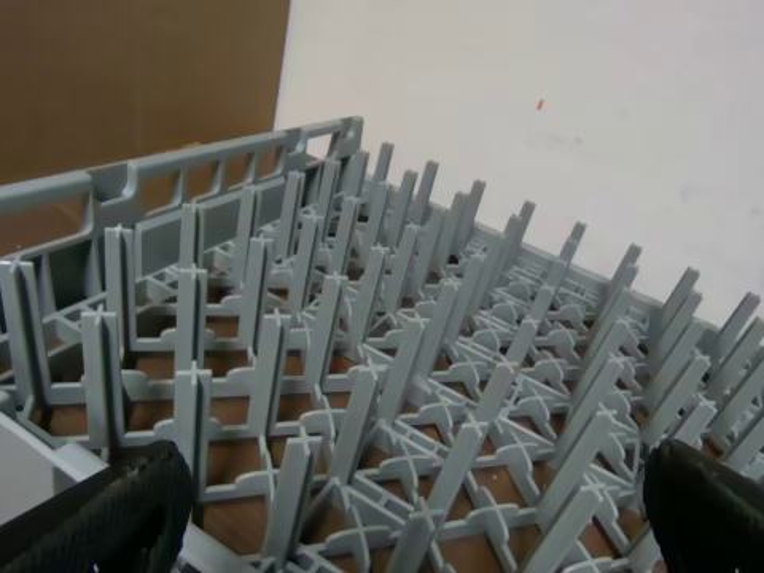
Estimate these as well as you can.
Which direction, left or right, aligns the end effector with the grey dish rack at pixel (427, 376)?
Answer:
right
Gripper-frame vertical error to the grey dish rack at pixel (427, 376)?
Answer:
down 139 mm
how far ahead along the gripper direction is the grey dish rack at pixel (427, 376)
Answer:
roughly 222 mm
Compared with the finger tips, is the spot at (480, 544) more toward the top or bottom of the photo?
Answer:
bottom
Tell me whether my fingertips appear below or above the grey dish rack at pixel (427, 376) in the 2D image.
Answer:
below
